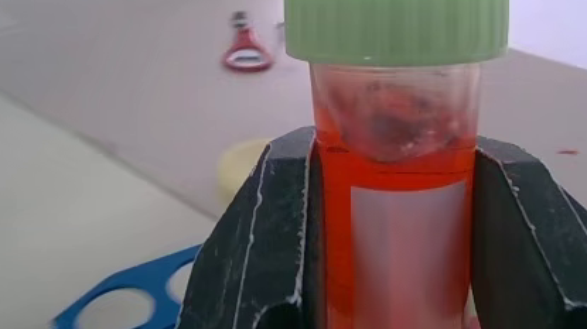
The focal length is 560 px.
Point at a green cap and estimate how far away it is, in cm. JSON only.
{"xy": [395, 16], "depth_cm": 7.3}
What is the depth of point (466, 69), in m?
0.079
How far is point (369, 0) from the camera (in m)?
0.073
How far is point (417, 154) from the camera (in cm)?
8.0
